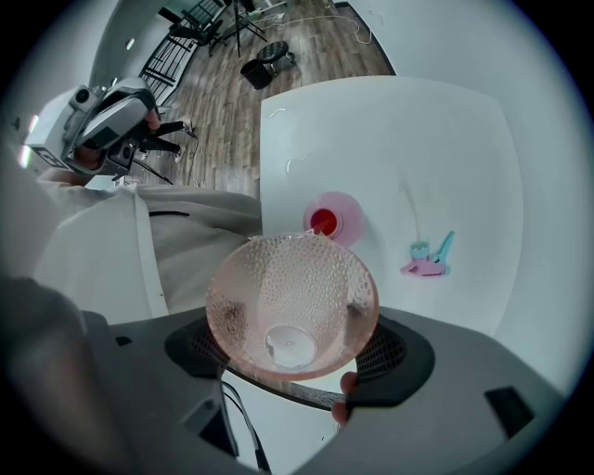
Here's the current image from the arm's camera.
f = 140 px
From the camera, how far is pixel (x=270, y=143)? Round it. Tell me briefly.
It's 28 centimetres away.
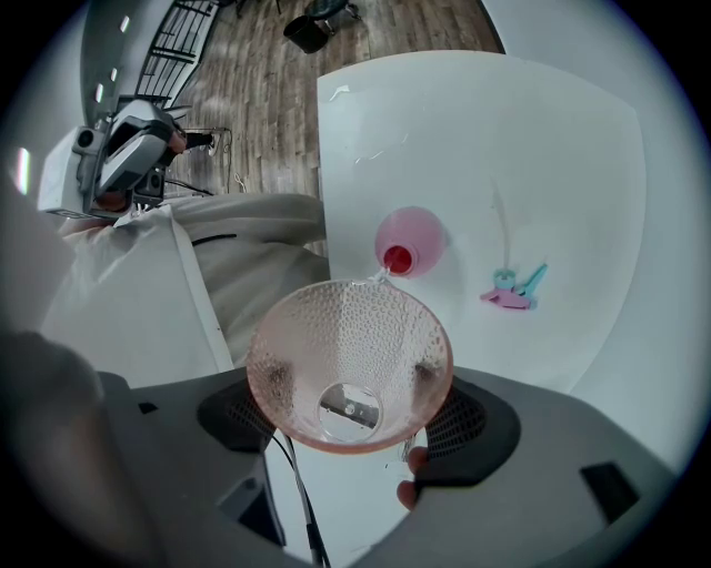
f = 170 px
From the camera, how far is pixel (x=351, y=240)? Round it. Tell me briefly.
It's 29 centimetres away.
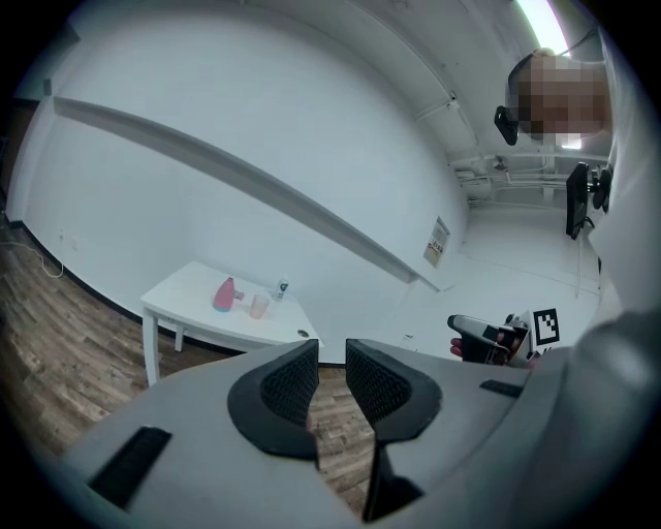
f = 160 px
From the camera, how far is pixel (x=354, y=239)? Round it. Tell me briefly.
It's 143 centimetres away.
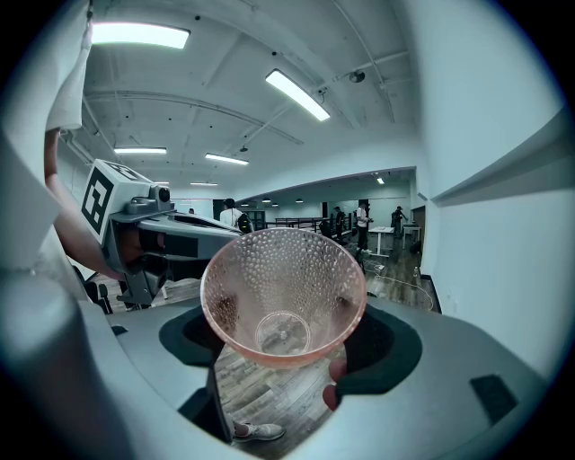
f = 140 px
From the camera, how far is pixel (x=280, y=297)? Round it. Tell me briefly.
It's 11 centimetres away.
